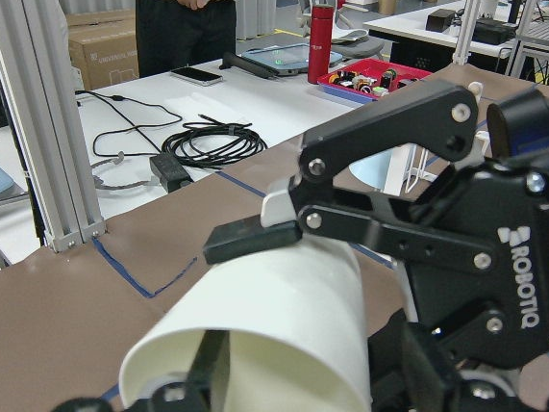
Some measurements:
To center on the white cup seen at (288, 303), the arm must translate left.
